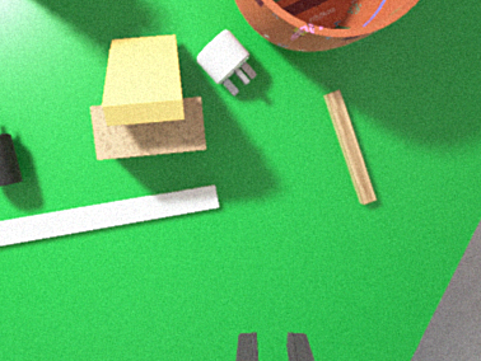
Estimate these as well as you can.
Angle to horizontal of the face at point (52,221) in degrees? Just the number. 1
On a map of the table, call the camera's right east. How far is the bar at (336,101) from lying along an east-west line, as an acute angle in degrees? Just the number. 69
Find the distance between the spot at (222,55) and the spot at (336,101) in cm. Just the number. 12
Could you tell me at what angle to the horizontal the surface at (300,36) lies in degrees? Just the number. 90
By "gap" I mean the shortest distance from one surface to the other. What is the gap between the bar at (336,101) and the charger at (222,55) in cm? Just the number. 7
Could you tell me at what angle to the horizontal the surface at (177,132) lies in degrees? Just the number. 0
